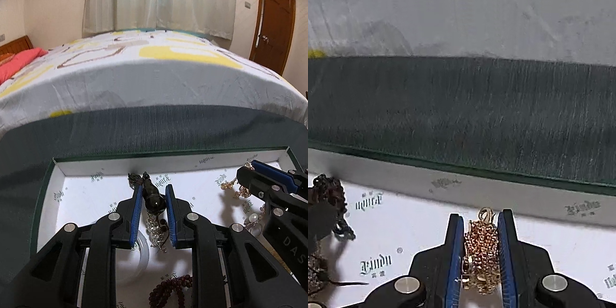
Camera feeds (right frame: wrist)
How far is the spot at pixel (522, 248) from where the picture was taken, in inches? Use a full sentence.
Looking through the camera, the spot at pixel (522, 248) is about 3.6 inches away.

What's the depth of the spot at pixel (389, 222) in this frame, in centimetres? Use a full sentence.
Along the camera's viewing axis, the spot at pixel (389, 222) is 17.8 centimetres out.

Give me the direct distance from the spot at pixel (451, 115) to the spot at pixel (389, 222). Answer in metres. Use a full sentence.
A string stretched from the spot at pixel (451, 115) to the spot at pixel (389, 222) would measure 0.102 metres.

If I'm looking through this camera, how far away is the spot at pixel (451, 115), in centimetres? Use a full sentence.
The z-distance from the camera to the spot at pixel (451, 115) is 24.5 centimetres.

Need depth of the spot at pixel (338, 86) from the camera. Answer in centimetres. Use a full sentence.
The estimated depth of the spot at pixel (338, 86) from the camera is 30.1 centimetres.

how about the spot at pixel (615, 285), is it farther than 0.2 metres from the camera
No.

